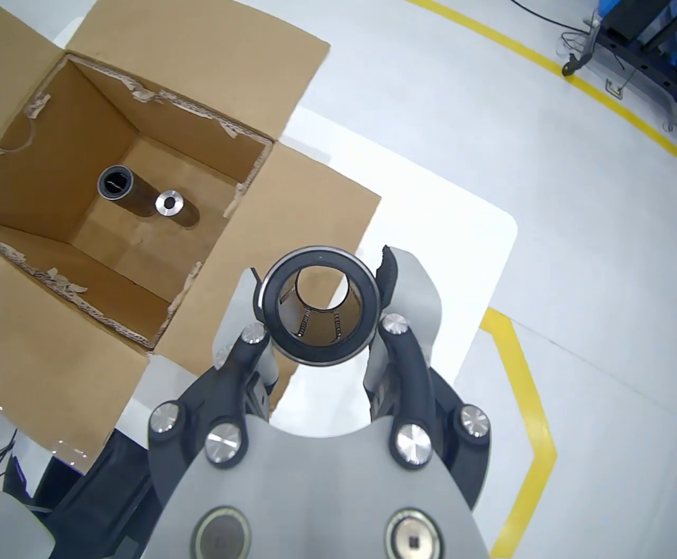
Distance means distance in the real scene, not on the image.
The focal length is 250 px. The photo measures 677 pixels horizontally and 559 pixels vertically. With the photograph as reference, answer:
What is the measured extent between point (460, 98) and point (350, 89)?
0.552 m

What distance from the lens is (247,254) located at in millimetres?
232

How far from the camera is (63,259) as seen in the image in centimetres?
29.9

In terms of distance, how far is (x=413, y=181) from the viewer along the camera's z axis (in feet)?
1.393

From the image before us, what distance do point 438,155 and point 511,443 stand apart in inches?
47.79

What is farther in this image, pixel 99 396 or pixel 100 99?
pixel 100 99

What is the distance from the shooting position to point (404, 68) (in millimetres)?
1216

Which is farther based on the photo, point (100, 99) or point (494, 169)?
point (494, 169)

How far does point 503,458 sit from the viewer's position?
87.6 cm

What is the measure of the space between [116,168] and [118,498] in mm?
754

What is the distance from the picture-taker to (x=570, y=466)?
0.878m

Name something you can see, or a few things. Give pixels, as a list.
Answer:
- hollow metal sleeve [320, 311]

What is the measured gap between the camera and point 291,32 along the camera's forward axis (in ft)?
0.806

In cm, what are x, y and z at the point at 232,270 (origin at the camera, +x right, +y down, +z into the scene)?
(-8.8, 0.1, 23.0)

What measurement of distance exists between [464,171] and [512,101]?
1.757 feet

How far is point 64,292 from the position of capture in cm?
23.0

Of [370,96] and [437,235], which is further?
[370,96]

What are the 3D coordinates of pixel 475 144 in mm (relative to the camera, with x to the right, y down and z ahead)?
(689, -586, 1136)
